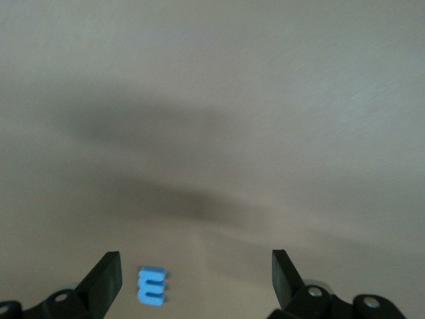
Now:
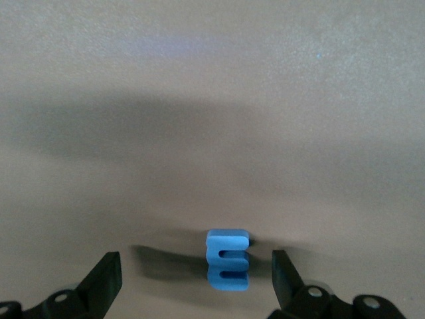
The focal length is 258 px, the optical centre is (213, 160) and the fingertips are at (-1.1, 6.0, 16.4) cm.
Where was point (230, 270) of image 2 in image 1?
[152, 293]
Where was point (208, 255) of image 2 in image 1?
[139, 282]
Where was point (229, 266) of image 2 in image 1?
[151, 291]
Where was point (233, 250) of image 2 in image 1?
[154, 280]
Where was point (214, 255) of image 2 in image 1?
[142, 282]
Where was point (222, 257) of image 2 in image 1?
[147, 284]
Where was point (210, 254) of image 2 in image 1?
[140, 282]
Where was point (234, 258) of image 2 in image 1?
[155, 284]
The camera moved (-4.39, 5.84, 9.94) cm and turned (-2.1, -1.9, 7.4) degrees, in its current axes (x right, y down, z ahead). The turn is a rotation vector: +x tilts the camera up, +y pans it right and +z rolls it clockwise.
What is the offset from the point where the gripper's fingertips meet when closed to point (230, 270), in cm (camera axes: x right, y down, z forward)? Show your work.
Same point in image 1: (152, 293)
Lens distortion: small
With the camera's turn undone = (152, 293) rotated by (2.1, 1.9, -7.4) degrees = (179, 286)
Parallax in x = 179 - 230 = -51 px
Pixels from centre = 179 - 213 = -34 px
Depth = (focal length * move right - pixels from centre * move ahead) / parallax = (258 * (-4.39) - (-34) * 9.94) / (-51) = (-1132.62 - (-337.96)) / (-51) = -794.66 / (-51) = 15.6 cm
Right of the camera = (x - centre x) * depth / focal length = (230 - 213) * 15.6 / 258 = 1.0 cm
Down from the camera = (y - centre y) * depth / focal length = (270 - 160) * 15.6 / 258 = 6.7 cm
Offset = (right, down, depth) - fingertips = (1.0, 6.7, 15.6) - (-1.1, 6.0, 16.4) = (2.1, 0.7, -0.8) cm
Between the fingers? maybe
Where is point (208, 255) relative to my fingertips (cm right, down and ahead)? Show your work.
Same point in image 1: (139, 282)
Lens distortion: small
With the camera's turn undone = (139, 282) rotated by (2.1, 1.9, -7.4) degrees = (165, 277)
Parallax in x = 165 - 208 = -43 px
Pixels from centre = 165 - 213 = -48 px
Depth = (focal length * move right - pixels from centre * move ahead) / parallax = (258 * (-4.39) - (-48) * 9.94) / (-43) = (-1132.62 - (-477.12)) / (-43) = -655.5 / (-43) = 15.2 cm
Right of the camera = (x - centre x) * depth / focal length = (208 - 213) * 15.2 / 258 = -0.3 cm
Down from the camera = (y - centre y) * depth / focal length = (255 - 160) * 15.2 / 258 = 5.6 cm
Offset = (right, down, depth) - fingertips = (-0.3, 5.6, 15.2) - (-1.1, 6.0, 16.4) = (0.8, -0.4, -1.2) cm
Between the fingers? yes
